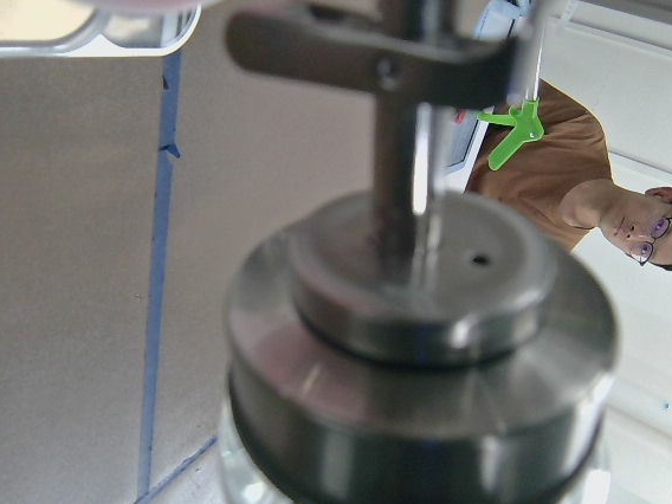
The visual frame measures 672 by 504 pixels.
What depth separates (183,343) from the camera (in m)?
0.345

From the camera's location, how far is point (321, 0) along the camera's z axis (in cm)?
31.0

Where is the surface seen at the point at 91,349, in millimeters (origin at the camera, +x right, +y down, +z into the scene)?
(-122, 49, 273)

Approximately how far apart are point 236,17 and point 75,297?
15.9cm

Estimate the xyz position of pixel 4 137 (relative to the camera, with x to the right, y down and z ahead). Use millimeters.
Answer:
(-113, -39, 187)

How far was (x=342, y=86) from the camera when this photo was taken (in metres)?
0.131

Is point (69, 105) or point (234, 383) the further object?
point (69, 105)

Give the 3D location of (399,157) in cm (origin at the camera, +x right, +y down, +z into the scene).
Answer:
(1.5, -2.3, 13.2)

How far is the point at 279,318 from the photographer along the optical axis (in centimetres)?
14.6

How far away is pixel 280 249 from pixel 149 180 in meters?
0.125

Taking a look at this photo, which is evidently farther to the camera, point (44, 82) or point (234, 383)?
point (44, 82)

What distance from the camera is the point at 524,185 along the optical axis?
143.8 centimetres

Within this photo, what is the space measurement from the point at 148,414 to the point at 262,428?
0.237 m

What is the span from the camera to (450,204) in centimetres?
16.7

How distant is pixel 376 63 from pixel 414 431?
0.082 m

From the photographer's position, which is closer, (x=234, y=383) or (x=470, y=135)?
(x=234, y=383)

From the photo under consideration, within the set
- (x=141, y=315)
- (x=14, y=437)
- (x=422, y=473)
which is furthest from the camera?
(x=141, y=315)

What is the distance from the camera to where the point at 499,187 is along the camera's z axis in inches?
57.34

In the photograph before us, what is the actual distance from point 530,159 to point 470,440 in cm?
141.0

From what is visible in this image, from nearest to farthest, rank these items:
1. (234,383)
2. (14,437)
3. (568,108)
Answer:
(234,383) < (14,437) < (568,108)

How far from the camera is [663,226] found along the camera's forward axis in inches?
48.85

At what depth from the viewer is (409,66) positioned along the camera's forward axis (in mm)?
119
